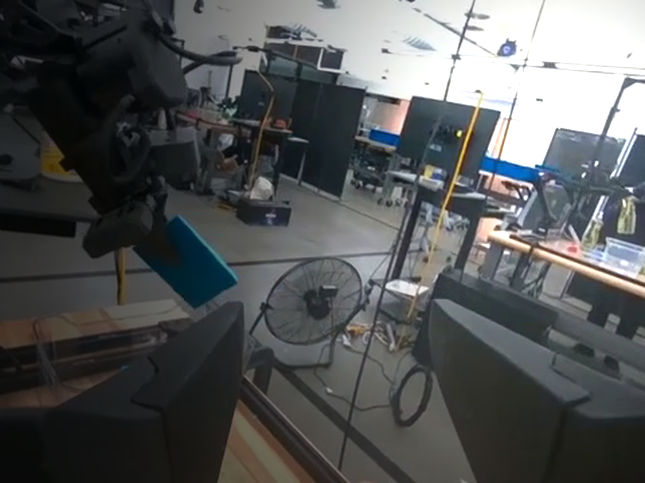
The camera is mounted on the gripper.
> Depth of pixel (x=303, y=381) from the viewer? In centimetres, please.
214
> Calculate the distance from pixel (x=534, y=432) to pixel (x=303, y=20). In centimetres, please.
586
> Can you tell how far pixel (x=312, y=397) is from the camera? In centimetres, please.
204
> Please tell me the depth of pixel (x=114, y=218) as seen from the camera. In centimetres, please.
35
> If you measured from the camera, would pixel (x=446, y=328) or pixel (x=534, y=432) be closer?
pixel (x=534, y=432)
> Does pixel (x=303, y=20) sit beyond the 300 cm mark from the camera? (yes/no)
yes
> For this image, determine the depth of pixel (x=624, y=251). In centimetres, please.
227
